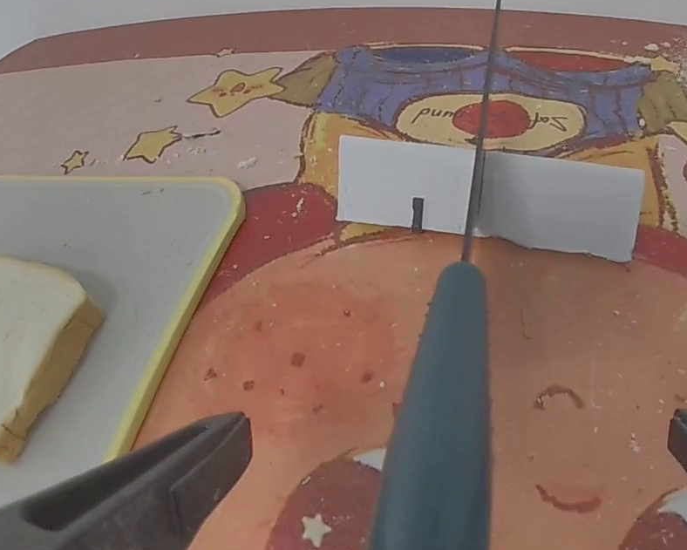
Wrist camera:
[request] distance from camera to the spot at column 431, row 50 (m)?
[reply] 0.282 m
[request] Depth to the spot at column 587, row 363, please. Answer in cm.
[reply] 12.6 cm
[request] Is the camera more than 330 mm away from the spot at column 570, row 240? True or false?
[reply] false
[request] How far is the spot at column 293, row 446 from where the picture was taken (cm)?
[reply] 13.4 cm
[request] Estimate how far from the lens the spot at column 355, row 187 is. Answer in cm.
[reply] 17.7 cm
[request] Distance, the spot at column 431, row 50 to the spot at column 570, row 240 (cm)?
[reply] 19.6 cm
